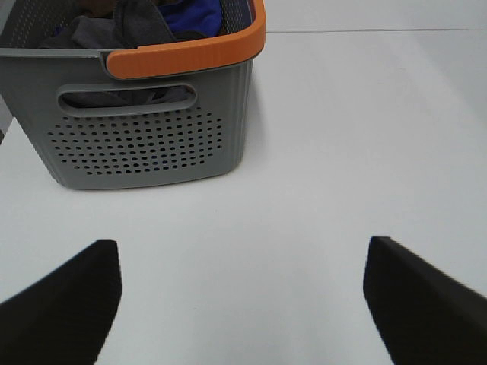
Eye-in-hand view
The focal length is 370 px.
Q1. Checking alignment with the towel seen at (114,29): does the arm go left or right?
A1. Left

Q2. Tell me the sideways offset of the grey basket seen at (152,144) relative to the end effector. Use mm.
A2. Left 90 mm

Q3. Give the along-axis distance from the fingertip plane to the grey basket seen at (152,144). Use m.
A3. 0.277 m

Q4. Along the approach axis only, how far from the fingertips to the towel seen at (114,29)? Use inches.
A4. 15.7 in

